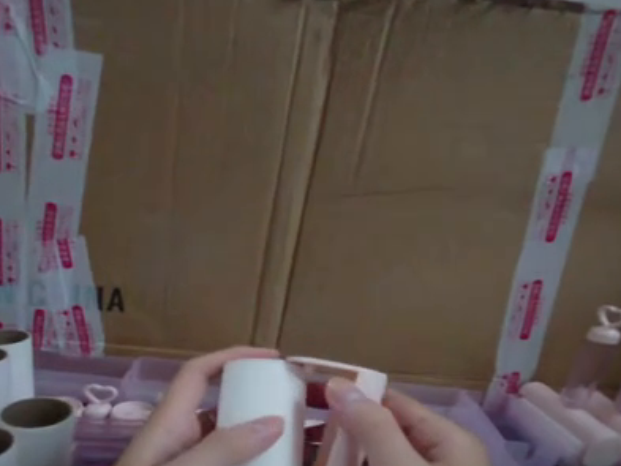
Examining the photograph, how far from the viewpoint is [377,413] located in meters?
0.202

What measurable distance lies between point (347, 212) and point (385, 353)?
0.642 feet

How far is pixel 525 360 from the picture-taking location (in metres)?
0.535

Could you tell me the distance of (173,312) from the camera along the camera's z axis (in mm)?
487

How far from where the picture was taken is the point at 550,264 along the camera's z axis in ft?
1.694

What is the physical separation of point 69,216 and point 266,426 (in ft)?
1.142

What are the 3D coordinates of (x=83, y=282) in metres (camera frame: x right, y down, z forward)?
(-0.217, 0.064, 0.475)

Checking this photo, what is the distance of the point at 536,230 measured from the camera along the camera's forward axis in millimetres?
508

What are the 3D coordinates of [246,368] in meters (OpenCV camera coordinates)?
(-0.031, 0.088, 0.236)

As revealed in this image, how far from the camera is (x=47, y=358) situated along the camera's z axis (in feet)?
1.609

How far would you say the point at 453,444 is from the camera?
20.8 centimetres

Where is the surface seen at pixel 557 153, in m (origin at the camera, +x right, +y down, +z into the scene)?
(0.217, -0.087, 0.493)

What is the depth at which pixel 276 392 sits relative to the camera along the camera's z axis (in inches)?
8.85

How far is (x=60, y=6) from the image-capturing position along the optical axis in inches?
16.72
